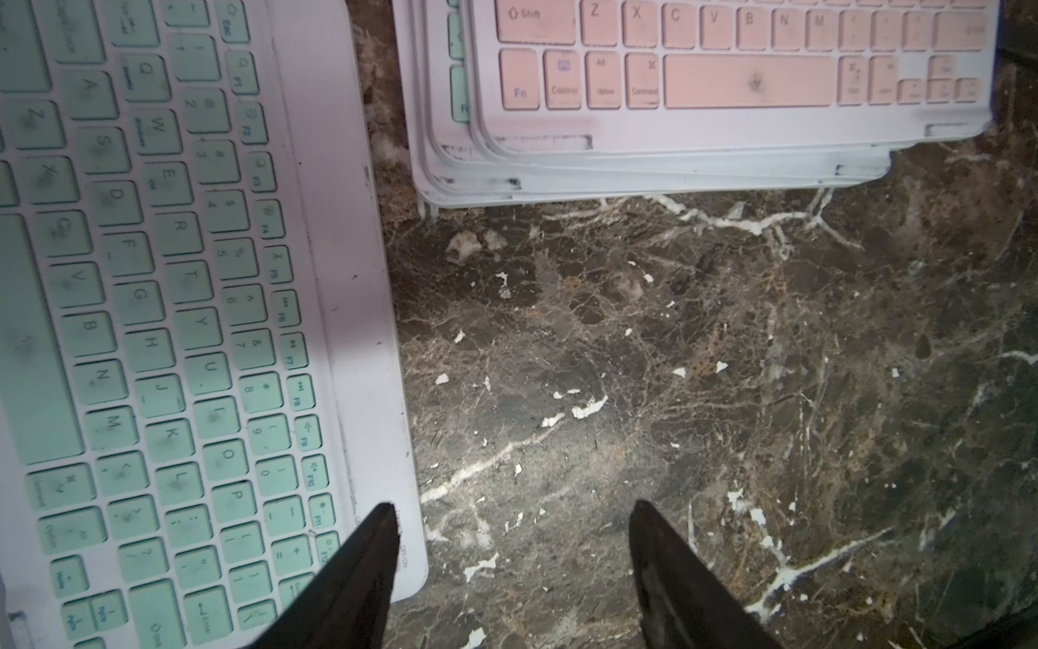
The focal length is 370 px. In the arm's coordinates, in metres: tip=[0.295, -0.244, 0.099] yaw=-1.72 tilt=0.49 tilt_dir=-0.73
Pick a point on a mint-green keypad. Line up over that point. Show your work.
Mint-green keypad: pixel (149, 348)
Going straight down, the gripper lands at: (462, 414)
Gap right in the picture ≈ -0.120 m
Gap up in the picture ≈ 0.037 m
Picture right, in the arm's axes = (cos(yaw), sin(yaw)) = (cos(-1.72), sin(-1.72)) = (-0.149, -0.989)
Picture up, in the arm's axes = (-sin(yaw), cos(yaw)) = (0.989, -0.149)
Move = gap right × picture right + gap up × picture up = -0.120 × (-0.149, -0.989) + 0.037 × (0.989, -0.149) = (0.054, 0.113) m
Target = tip + move = (0.295, -0.244) + (0.054, 0.113) = (0.349, -0.131) m
Distance to move = √(0.054² + 0.113²) = 0.125 m
Lined up before the move (within 0.02 m)? 0.125 ≥ 0.02, so no
